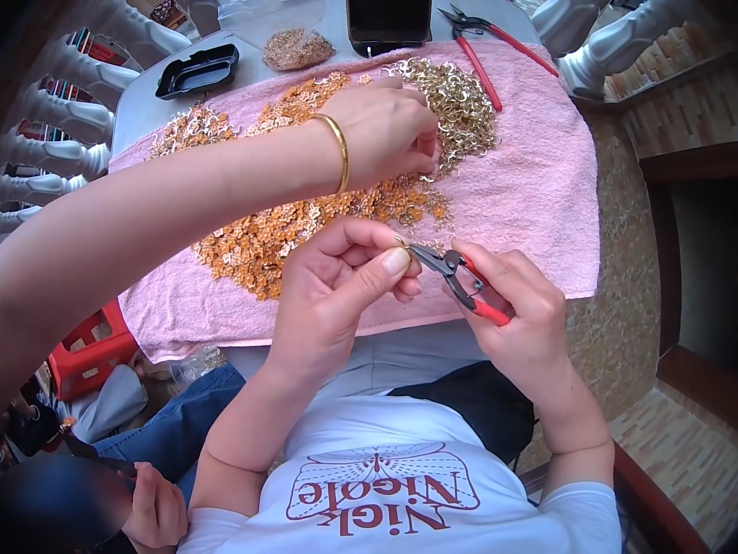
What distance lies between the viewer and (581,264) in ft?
0.759

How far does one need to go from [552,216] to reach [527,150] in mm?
68

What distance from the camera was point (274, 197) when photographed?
134 mm

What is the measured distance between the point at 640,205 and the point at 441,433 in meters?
1.092

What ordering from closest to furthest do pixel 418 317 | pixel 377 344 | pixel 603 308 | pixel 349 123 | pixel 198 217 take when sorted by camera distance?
pixel 198 217 < pixel 349 123 < pixel 418 317 < pixel 377 344 < pixel 603 308

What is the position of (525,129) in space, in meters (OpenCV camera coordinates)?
(0.151, -0.145, 0.220)

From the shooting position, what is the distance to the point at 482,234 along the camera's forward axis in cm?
24.0

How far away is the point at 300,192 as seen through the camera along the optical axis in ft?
0.469

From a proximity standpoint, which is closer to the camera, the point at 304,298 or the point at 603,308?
the point at 304,298

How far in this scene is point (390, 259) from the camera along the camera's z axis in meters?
0.168

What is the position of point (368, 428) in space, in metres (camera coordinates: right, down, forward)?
(-0.002, 0.161, 0.272)

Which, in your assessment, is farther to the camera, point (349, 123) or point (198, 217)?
point (349, 123)

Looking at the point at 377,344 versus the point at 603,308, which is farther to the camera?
the point at 603,308

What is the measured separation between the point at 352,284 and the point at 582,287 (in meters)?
0.239

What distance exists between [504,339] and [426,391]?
0.170 meters

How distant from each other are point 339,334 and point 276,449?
0.571 ft

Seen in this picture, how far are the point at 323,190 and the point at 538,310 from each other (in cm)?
15.8

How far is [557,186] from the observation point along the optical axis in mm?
219

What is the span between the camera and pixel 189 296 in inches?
10.50

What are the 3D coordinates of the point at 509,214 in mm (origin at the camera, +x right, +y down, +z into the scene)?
(129, -58, 235)

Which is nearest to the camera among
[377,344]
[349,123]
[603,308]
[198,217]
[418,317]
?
[198,217]

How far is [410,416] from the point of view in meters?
0.278

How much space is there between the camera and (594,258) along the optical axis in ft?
0.739
